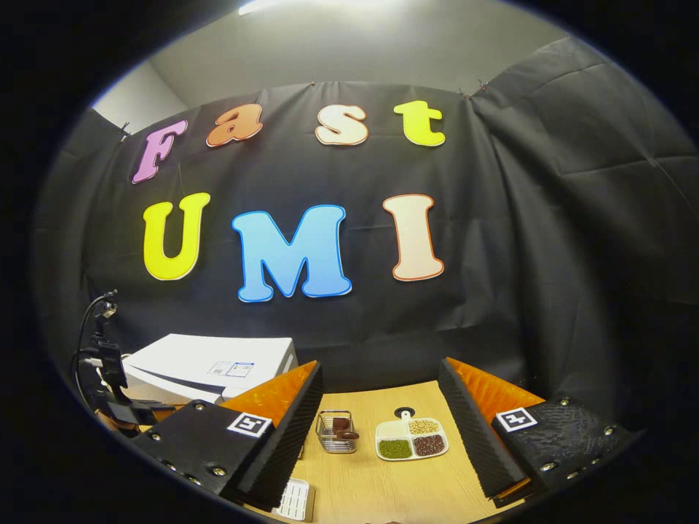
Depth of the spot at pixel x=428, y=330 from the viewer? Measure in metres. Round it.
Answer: I'd estimate 0.66 metres.
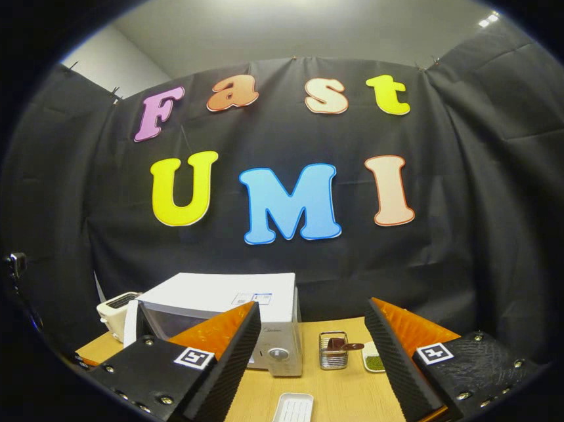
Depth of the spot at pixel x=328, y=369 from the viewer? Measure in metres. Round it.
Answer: I'd estimate 0.38 metres.
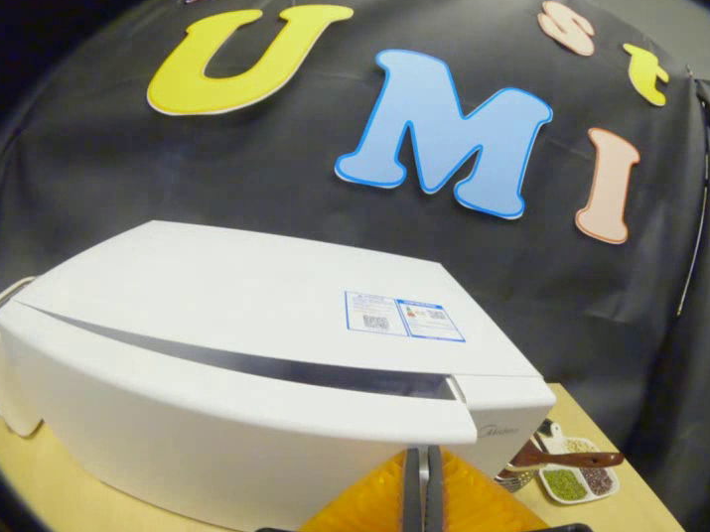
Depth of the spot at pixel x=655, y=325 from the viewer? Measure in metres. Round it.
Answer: I'd estimate 0.52 metres.
